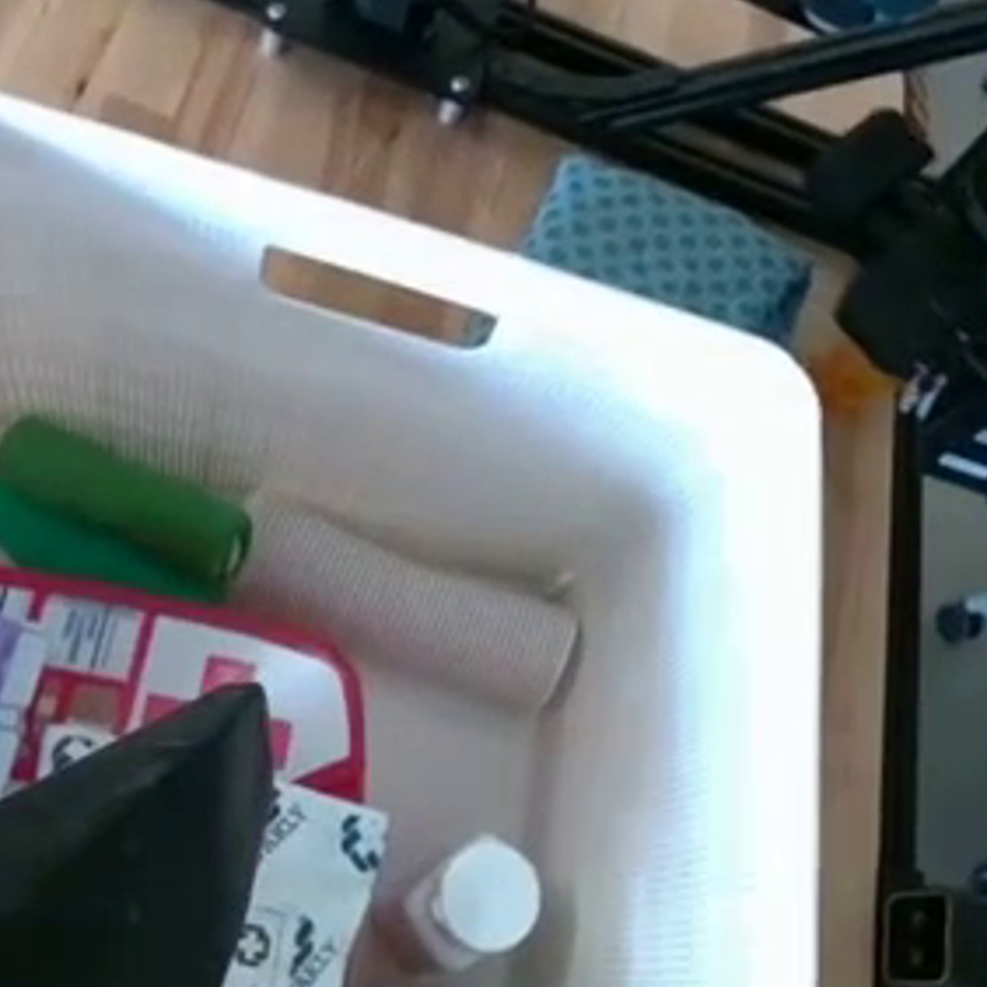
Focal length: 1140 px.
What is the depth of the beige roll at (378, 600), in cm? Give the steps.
Real size: about 14.6 cm
Edge pixels: (254, 552), (567, 673)
Size in the image = sqrt((567 - 254)^2 + (673 - 552)^2) = 336 px
Depth = focal length * real size / size in the image = 1140 * 14.6 / 336 = 49.5 cm
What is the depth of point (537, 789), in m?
0.512
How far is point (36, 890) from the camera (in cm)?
6.6
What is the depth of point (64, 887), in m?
0.068
